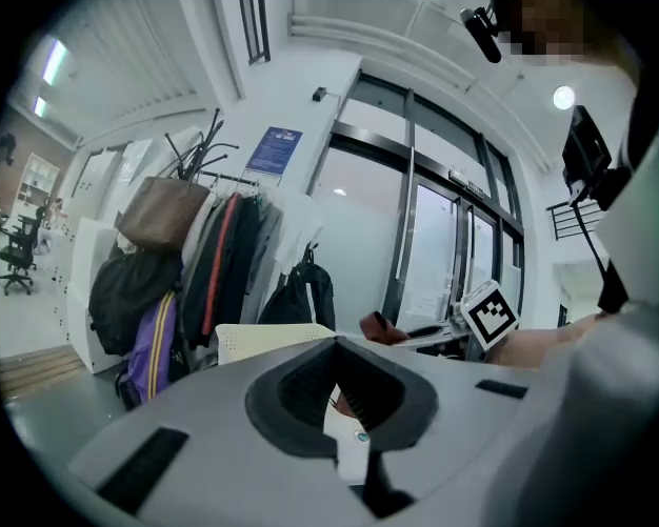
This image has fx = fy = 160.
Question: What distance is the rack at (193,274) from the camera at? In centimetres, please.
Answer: around 53.0 centimetres

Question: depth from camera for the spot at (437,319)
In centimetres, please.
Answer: around 140.7 centimetres

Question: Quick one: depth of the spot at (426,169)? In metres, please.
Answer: around 1.467 metres

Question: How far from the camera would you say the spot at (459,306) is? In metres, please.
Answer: around 0.200 metres

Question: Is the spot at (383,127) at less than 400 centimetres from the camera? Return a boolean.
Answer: true

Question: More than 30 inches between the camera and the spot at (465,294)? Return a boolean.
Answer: true

